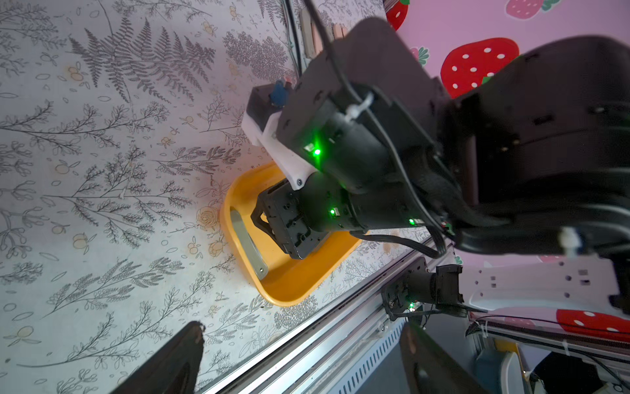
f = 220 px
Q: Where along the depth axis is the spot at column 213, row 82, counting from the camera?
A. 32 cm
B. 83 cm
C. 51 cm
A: A. 32 cm
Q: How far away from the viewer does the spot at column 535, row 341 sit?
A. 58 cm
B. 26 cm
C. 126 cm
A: A. 58 cm
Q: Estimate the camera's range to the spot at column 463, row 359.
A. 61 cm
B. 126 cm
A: A. 61 cm
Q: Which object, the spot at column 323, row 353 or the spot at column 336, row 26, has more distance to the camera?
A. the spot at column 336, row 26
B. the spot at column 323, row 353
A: A. the spot at column 336, row 26
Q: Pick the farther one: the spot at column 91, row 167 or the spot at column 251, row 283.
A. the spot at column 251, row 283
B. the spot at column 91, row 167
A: A. the spot at column 251, row 283
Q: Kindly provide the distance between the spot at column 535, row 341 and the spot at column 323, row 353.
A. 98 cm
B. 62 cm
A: B. 62 cm
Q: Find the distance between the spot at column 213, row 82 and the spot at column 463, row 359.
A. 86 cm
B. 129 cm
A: A. 86 cm
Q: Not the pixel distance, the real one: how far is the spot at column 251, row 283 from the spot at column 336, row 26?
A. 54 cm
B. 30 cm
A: A. 54 cm
